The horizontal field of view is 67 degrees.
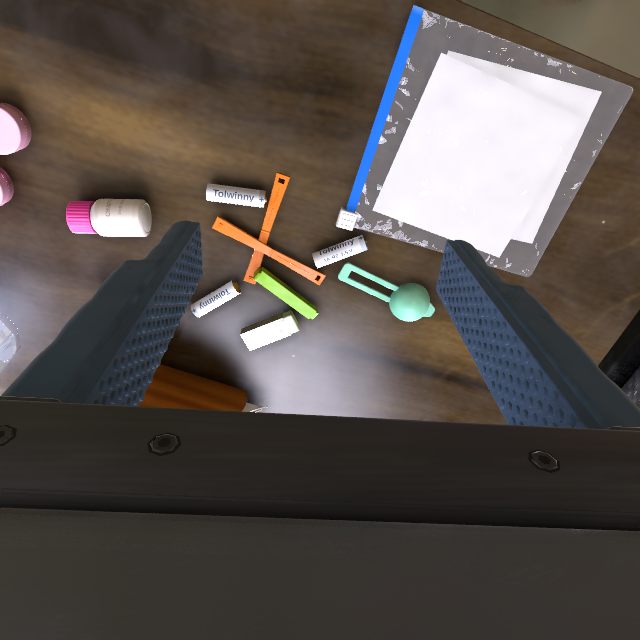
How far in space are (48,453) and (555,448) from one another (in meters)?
0.078

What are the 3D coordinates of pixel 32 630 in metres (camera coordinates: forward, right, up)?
(0.047, -0.028, -0.031)

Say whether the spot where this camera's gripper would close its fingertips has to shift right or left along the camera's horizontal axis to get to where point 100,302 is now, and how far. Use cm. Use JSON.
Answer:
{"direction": "left", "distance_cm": 6.1}

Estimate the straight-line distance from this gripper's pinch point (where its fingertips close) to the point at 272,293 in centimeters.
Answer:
26.0

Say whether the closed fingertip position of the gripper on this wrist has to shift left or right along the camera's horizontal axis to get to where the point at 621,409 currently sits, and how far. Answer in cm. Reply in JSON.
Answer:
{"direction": "right", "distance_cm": 6.6}

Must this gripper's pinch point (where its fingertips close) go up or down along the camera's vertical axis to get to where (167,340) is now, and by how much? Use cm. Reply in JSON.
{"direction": "down", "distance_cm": 3.4}

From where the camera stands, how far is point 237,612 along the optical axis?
5.0 centimetres

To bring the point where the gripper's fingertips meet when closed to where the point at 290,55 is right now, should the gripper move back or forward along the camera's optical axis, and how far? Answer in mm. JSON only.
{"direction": "forward", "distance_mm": 159}

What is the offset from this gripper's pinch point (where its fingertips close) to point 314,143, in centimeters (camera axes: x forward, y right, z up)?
(19.0, -0.6, 11.9)

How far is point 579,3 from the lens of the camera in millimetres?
722

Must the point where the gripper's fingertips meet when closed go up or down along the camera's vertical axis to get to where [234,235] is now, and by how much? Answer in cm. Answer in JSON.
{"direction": "up", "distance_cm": 4.8}

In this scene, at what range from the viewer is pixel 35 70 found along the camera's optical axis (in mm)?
366

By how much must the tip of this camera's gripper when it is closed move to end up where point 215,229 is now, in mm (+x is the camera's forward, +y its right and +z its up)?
(215, -93, 53)

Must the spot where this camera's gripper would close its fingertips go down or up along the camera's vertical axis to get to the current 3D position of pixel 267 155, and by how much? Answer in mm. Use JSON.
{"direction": "up", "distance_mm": 110}

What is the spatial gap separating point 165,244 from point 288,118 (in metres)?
0.257

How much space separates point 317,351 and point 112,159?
0.257m

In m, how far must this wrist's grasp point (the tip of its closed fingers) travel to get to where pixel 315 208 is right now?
0.228

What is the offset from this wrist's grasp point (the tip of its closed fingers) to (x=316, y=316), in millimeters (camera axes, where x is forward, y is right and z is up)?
(269, -5, -24)

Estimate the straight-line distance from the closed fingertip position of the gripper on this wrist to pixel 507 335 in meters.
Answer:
0.091

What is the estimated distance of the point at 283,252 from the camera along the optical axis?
1.451 feet
